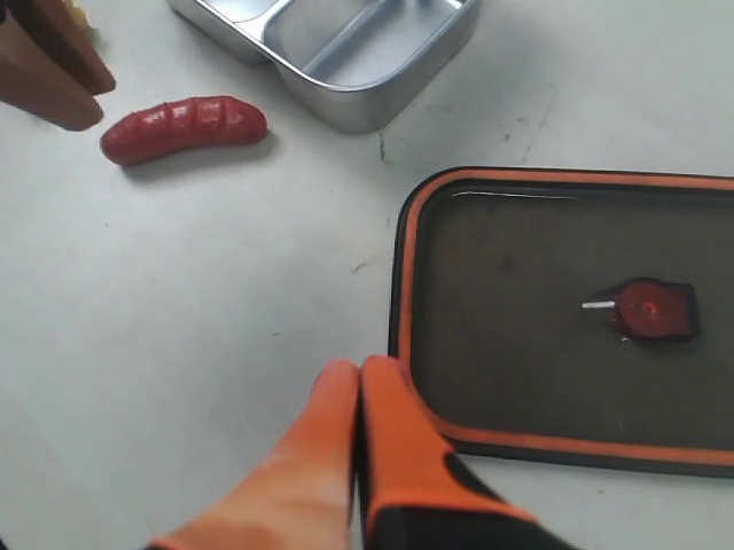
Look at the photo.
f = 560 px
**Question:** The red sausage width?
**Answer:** That'd be about 1.0 in.

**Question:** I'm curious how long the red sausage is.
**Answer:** 3.6 in.

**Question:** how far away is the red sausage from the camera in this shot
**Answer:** Approximately 12.7 in.

